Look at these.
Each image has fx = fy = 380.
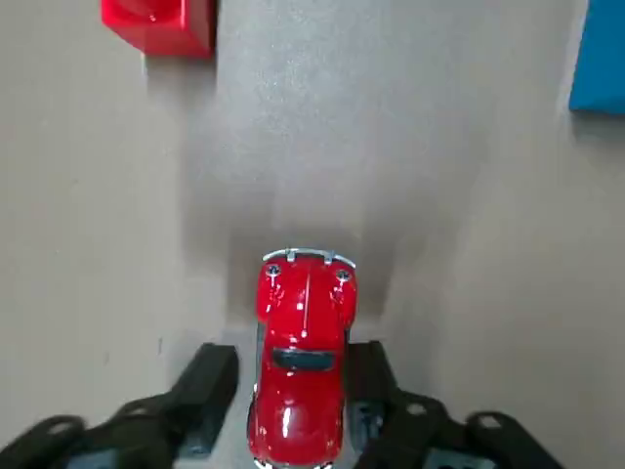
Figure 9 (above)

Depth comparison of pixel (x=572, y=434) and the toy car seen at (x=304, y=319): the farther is pixel (x=572, y=434).
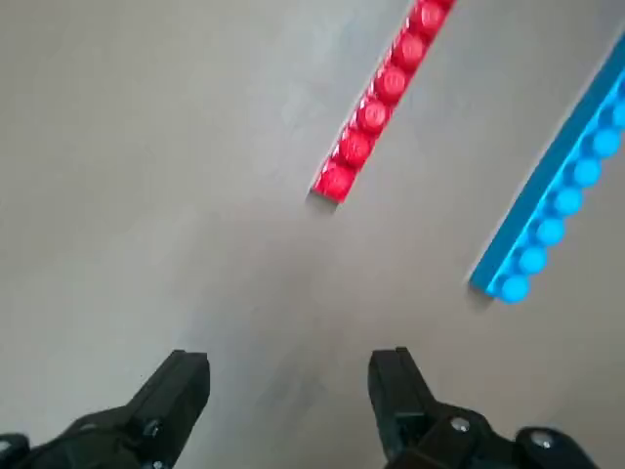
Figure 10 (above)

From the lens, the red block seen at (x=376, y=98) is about 13.1 in away.
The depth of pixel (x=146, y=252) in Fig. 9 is 7.3 in.
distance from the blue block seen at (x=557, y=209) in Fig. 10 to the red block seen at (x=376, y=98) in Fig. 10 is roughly 7.8 in
